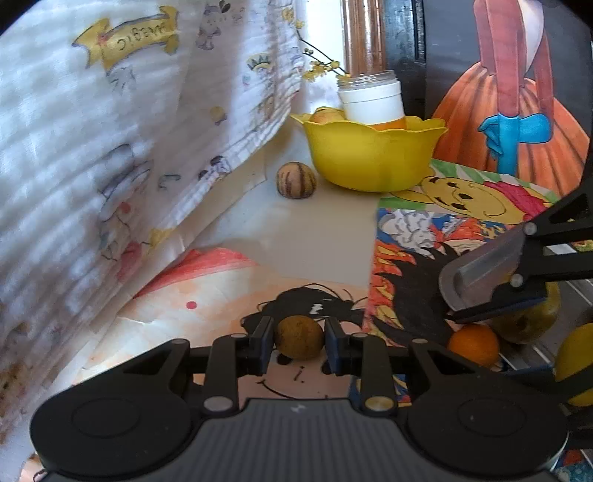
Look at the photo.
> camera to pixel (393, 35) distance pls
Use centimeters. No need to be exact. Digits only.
49
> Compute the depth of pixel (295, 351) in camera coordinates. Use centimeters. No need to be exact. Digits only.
14
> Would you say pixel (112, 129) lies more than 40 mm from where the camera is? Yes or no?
yes
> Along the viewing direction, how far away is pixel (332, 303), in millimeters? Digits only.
197
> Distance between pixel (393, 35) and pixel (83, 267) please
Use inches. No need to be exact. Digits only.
30
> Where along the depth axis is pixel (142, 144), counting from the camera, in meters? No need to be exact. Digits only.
0.10
